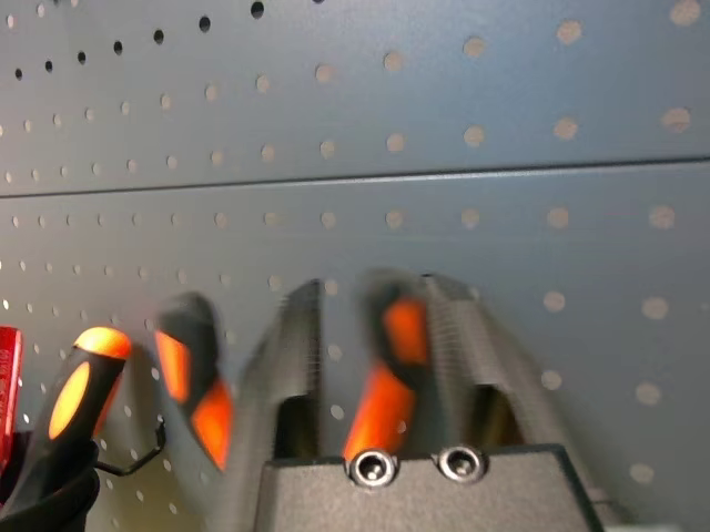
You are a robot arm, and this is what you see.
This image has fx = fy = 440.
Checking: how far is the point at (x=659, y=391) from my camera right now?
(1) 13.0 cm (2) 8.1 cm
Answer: (1)
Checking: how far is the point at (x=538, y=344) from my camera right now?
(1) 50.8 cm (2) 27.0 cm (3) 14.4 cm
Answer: (3)
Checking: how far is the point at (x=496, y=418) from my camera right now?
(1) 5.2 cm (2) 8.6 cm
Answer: (2)
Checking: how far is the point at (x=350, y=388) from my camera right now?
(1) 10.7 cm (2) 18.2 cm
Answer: (2)
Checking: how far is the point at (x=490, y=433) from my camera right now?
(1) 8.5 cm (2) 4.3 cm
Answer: (1)
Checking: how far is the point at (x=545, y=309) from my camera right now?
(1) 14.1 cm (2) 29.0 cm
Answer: (1)
